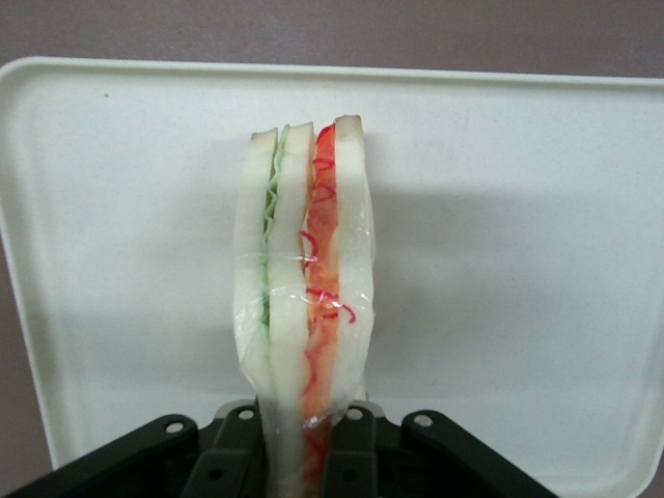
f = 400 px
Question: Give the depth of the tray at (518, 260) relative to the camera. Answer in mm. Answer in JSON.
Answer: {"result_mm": 225}

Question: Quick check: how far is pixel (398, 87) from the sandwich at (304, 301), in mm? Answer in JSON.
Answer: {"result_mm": 127}

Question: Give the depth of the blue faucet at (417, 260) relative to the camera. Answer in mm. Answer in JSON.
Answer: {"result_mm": null}

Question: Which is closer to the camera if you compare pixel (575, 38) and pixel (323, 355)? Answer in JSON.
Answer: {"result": "pixel (323, 355)"}

